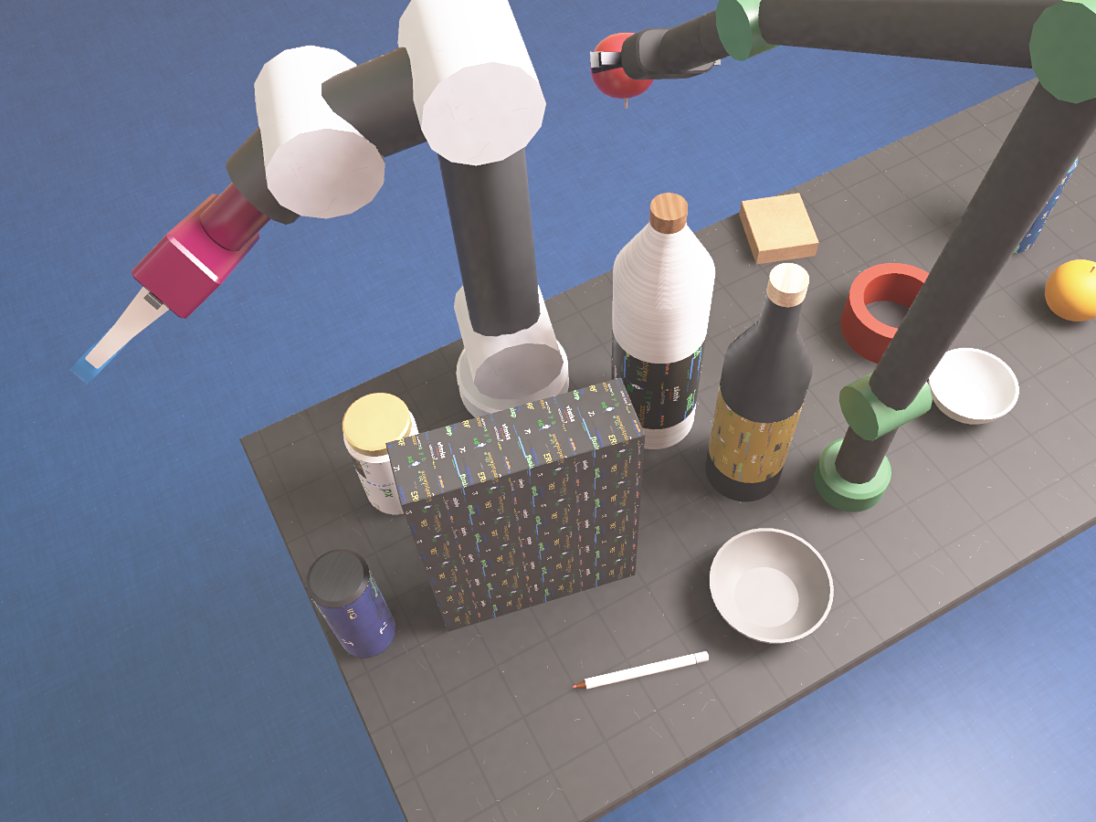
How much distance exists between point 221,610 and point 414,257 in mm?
896

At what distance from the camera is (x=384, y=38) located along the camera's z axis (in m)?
2.711

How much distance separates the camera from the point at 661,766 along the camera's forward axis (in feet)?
2.844

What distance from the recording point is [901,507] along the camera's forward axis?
0.989 meters

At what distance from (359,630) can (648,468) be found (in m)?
0.336

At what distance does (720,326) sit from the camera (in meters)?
1.118

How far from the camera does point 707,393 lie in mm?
1071

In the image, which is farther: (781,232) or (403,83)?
(781,232)

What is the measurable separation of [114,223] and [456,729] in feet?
6.292

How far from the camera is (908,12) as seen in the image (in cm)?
63.5

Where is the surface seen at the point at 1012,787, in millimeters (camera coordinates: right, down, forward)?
(752, 610, 1616)

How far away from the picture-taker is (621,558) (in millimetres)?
919

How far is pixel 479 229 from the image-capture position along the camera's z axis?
2.725 feet

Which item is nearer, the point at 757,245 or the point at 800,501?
the point at 800,501

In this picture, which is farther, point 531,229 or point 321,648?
point 321,648

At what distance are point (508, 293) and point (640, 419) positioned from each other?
0.194m

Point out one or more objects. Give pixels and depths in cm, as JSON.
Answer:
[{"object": "can", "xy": [351, 602], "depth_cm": 82.2}]

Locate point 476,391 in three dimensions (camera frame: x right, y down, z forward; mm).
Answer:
(-75, -21, 1044)
